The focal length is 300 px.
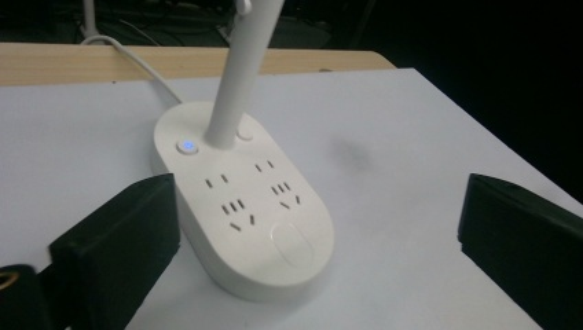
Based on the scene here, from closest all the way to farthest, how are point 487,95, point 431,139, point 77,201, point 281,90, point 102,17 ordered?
1. point 77,201
2. point 281,90
3. point 431,139
4. point 487,95
5. point 102,17

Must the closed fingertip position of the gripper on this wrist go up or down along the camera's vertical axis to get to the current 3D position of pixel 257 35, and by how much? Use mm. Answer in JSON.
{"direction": "up", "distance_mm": 83}

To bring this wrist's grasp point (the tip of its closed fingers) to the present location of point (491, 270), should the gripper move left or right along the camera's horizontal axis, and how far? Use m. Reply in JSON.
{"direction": "right", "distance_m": 0.043}

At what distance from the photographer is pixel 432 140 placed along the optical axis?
0.457 metres

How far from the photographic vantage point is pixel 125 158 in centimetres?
23.7

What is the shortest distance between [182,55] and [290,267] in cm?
32.9

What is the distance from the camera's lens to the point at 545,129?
0.843 meters

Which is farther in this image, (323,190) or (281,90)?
(281,90)

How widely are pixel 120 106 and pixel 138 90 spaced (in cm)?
3.1

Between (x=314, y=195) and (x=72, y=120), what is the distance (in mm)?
207

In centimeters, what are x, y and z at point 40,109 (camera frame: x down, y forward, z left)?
(-4.5, 23.7, 20.1)

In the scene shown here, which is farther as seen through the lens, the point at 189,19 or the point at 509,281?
the point at 189,19

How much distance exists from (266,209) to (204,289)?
6.7 centimetres

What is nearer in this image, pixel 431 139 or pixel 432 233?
pixel 432 233

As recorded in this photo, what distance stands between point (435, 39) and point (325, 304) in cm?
117.0

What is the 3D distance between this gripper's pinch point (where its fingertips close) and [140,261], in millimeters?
65

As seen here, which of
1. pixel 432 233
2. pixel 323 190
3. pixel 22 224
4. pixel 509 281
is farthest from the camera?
pixel 432 233

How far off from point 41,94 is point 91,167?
88mm

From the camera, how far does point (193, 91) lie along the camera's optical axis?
322 mm

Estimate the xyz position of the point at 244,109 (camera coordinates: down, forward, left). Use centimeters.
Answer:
(-4.1, 21.8, 3.5)

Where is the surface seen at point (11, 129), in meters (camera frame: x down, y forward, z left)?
(-0.026, 0.218, 0.206)

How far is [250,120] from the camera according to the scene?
10.86 inches

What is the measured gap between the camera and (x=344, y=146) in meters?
0.361

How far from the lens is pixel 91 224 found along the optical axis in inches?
2.37

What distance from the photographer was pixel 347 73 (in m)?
0.500

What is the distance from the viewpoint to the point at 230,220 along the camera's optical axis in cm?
20.0

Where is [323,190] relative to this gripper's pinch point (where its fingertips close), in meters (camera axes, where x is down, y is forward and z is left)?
(0.018, 0.186, -0.022)
